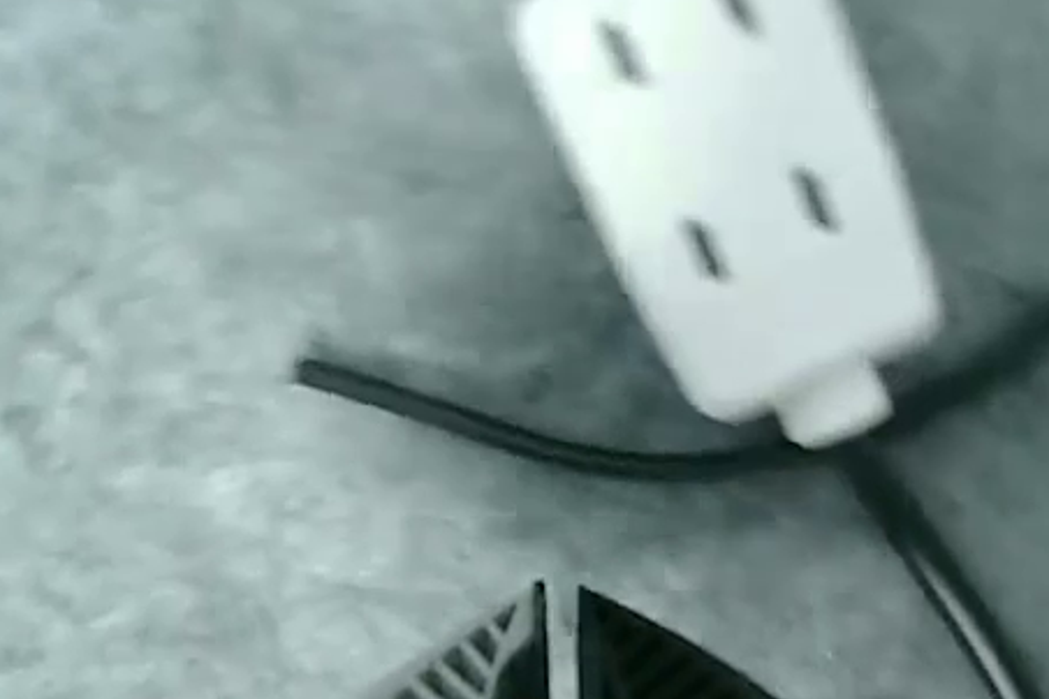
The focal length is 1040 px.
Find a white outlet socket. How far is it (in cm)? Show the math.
Location: (693, 65)
Endpoints: (606, 243), (881, 120)
Size in the image = √((881 − 606)² + (243 − 120)²) = 301 px
True size ≈ 3.0 cm
Depth = focal length × true size / size in the image = 1040 × 3.0 / 301 = 10.4 cm
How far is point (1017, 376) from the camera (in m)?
0.13
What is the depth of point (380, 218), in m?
0.13
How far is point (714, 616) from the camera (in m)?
0.14
